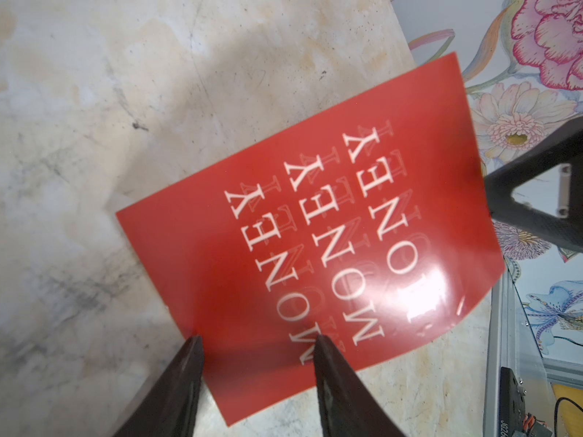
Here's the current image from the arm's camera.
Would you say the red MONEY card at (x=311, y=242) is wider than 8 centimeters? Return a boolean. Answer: true
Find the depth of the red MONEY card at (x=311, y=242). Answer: Depth: 9.5 centimeters.
